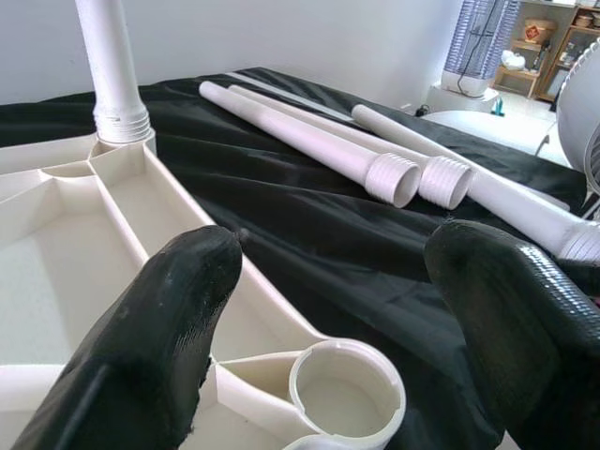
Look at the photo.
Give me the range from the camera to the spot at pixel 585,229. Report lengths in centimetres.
~34.0 centimetres

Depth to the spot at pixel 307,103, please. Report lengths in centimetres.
~57.8 centimetres

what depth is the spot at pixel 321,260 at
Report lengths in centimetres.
~28.2 centimetres

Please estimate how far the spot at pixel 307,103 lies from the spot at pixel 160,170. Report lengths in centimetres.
~34.2 centimetres

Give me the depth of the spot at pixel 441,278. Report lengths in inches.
~3.7 inches

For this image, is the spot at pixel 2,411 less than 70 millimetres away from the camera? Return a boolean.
False

